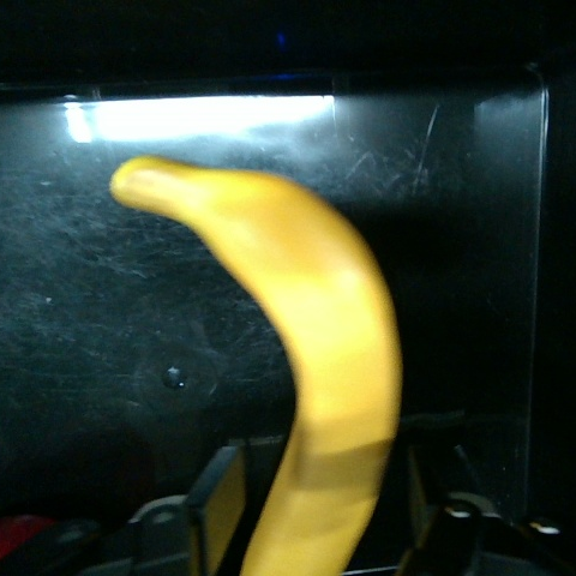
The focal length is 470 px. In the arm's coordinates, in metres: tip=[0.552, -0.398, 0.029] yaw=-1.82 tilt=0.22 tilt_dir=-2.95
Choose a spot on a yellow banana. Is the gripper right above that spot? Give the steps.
Yellow banana: pixel (301, 261)
Going straight down, the gripper lands at: (326, 469)
Gap right in the picture ≈ -0.004 m
Gap up in the picture ≈ 0.077 m
Picture right, in the arm's axes = (cos(yaw), sin(yaw)) = (cos(-1.82), sin(-1.82)) = (-0.247, -0.969)
Picture up, in the arm's axes = (-sin(yaw), cos(yaw)) = (0.969, -0.247)
Move = gap right × picture right + gap up × picture up = -0.004 × (-0.247, -0.969) + 0.077 × (0.969, -0.247) = (0.076, -0.015) m
Goal = tip + move = (0.552, -0.398) + (0.076, -0.015) = (0.628, -0.413) m
Distance to move = √(0.076² + (-0.015)²) = 0.077 m
Lined up (within 0.02 m)? 0.077 ≥ 0.02, so no
